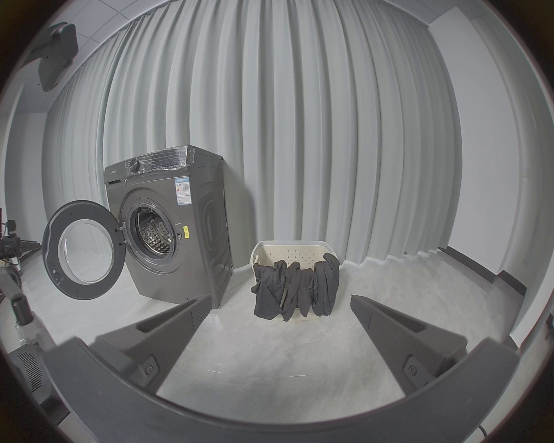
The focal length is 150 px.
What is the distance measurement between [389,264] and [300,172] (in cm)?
110.7

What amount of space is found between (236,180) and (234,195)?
99mm

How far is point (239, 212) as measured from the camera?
1037 millimetres

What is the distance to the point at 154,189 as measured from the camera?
1.754 feet

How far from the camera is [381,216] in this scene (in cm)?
106.9

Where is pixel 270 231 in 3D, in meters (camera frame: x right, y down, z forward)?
(-0.048, 0.072, 1.104)

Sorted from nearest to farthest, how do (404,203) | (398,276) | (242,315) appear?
(242,315) → (398,276) → (404,203)

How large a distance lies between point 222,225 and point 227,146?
501 mm

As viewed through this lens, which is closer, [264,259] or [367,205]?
[264,259]

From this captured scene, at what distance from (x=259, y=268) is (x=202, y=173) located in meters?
0.495

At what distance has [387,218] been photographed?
3.424 feet

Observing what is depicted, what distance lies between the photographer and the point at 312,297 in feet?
1.830

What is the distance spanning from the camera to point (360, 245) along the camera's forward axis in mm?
1092

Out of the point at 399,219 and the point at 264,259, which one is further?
the point at 399,219

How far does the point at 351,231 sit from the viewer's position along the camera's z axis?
1120 millimetres

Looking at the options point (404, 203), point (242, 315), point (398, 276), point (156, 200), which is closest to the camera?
point (156, 200)

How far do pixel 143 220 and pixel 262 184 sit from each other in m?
0.763

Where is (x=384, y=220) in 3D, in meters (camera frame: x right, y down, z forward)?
(0.868, -0.005, 1.064)

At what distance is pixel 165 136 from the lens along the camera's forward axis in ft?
2.969

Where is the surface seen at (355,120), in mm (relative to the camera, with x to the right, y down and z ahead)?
(528, -681, 832)

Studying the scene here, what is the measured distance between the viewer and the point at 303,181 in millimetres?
997

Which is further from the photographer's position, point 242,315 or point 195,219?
point 242,315

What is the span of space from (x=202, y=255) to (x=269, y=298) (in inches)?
13.92
